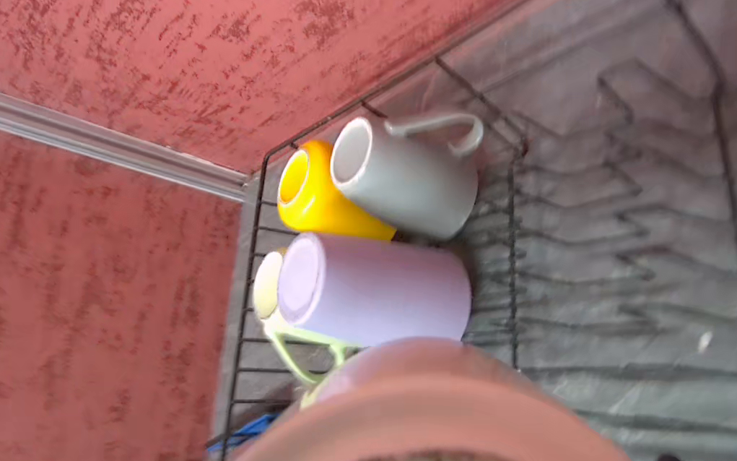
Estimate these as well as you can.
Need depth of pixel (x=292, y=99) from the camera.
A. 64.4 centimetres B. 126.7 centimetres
A
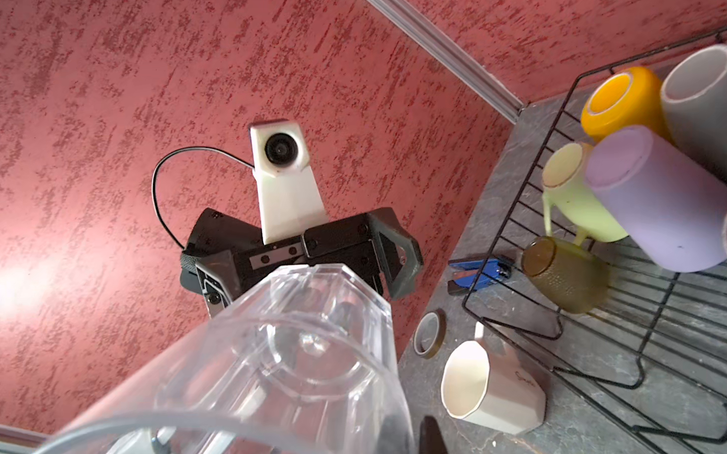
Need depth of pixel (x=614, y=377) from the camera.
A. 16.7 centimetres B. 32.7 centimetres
B
